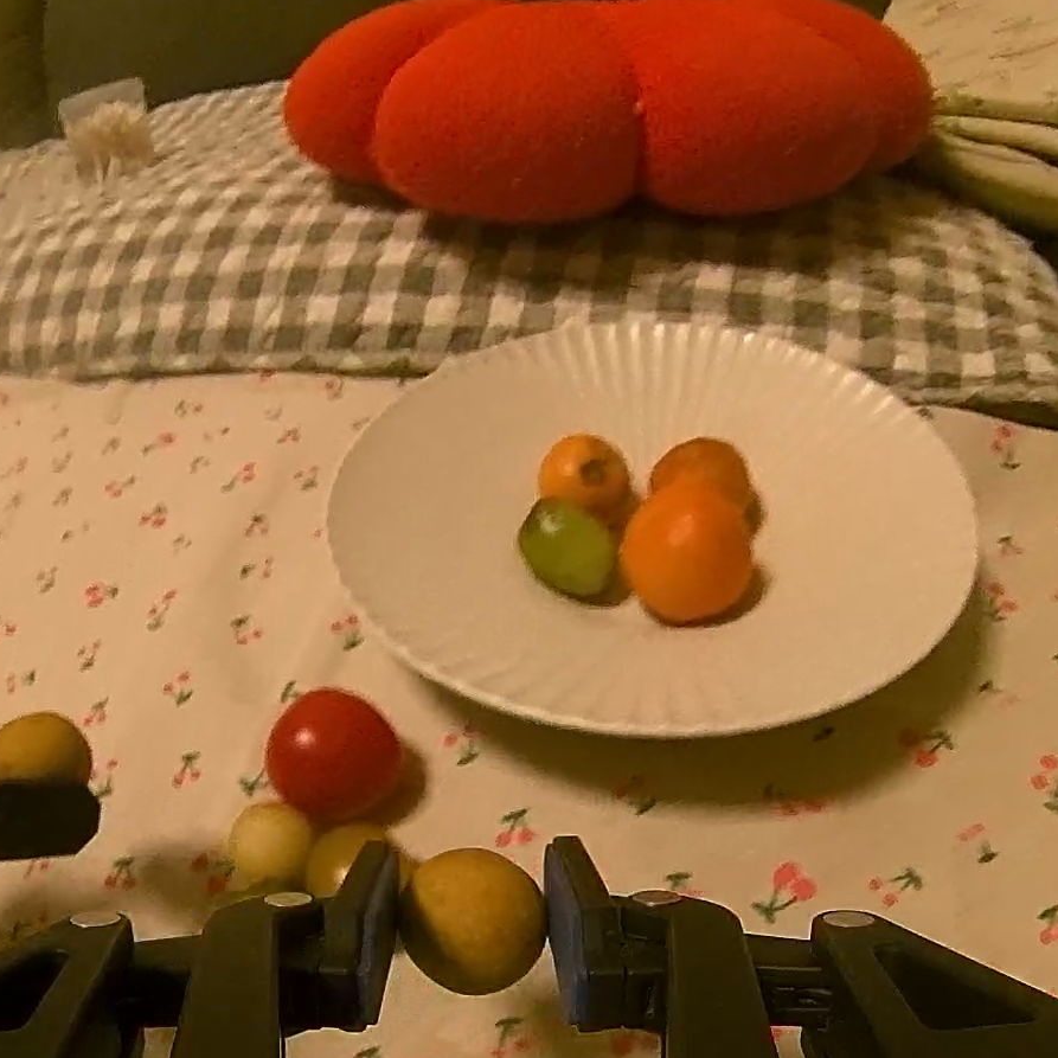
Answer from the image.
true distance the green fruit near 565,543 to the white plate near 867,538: 10 centimetres
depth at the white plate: 27 centimetres
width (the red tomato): 4 centimetres
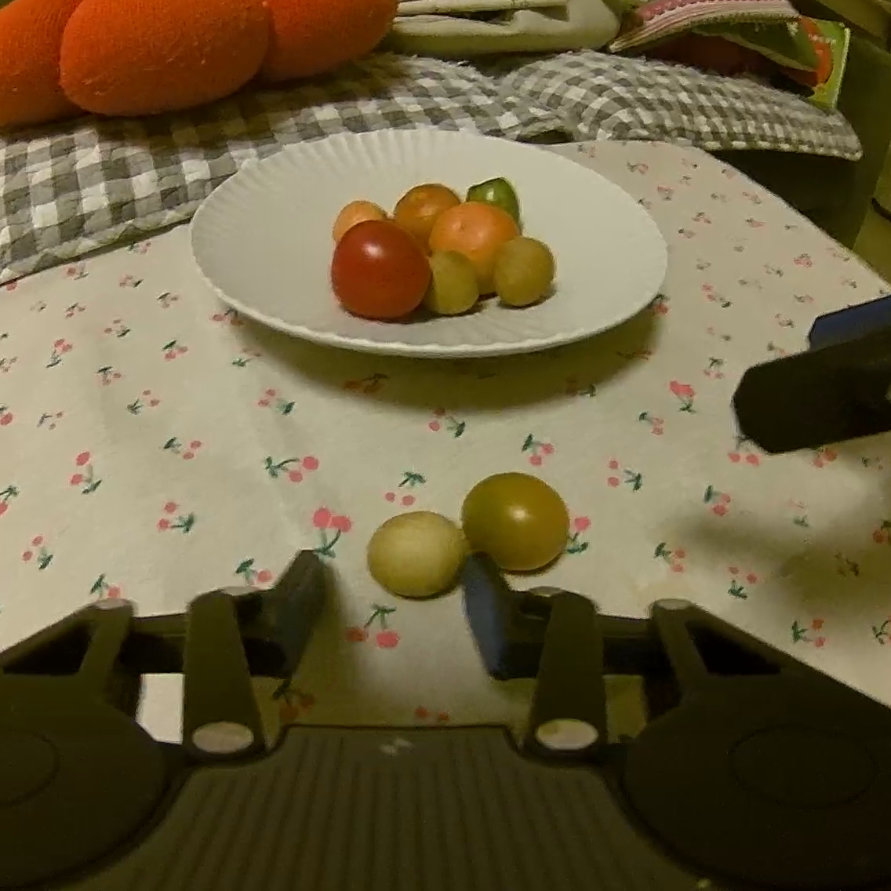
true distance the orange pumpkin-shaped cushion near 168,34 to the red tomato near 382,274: 21 centimetres
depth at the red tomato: 21 centimetres
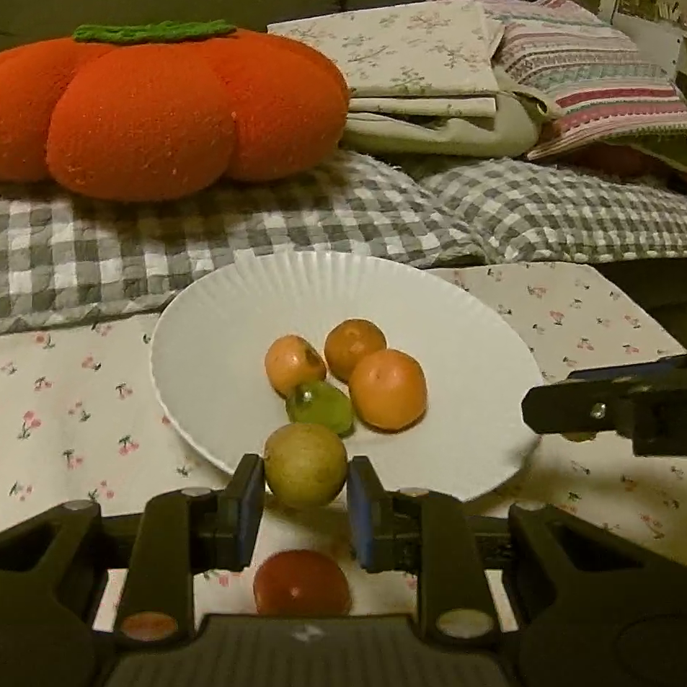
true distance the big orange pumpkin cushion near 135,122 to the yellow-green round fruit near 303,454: 26 centimetres
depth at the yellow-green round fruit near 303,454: 14 centimetres
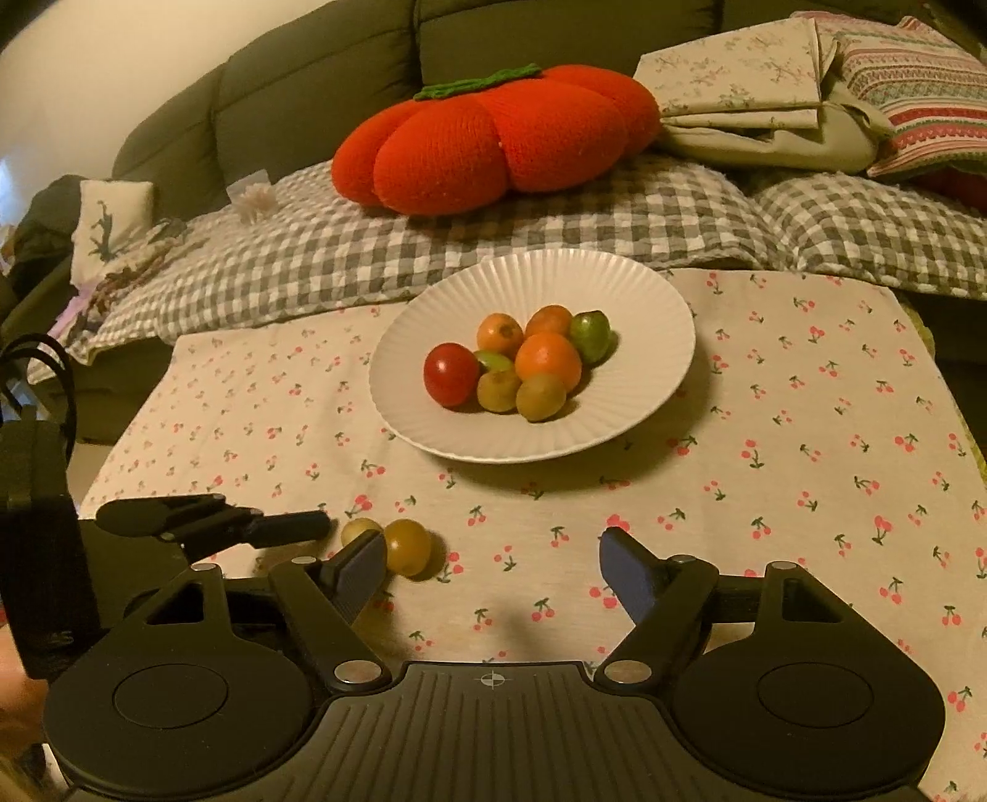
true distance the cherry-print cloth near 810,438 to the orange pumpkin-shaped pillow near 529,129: 32 centimetres
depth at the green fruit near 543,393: 25 centimetres
